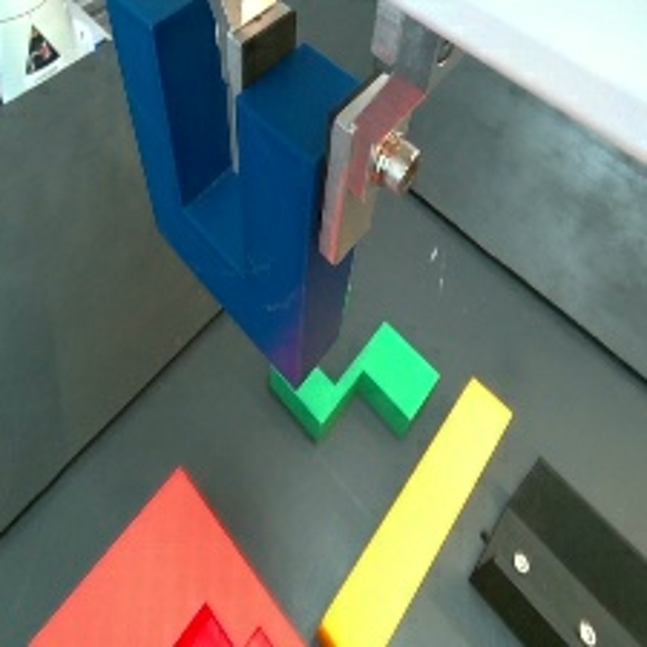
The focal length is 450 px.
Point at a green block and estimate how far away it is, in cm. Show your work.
Location: (389, 375)
Opposite edges: (296, 417), (427, 364)
Size in the image = √((427 − 296)² + (417 − 364)²) = 141 px
Actual size ≈ 11.9 cm
Distance = focal length × actual size ÷ size in the image = 450 × 11.9 ÷ 141 = 38.0 cm
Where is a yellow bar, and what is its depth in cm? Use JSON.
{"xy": [378, 593], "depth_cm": 30.3}
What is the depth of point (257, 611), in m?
0.282
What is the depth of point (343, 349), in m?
0.434
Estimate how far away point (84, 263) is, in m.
0.372
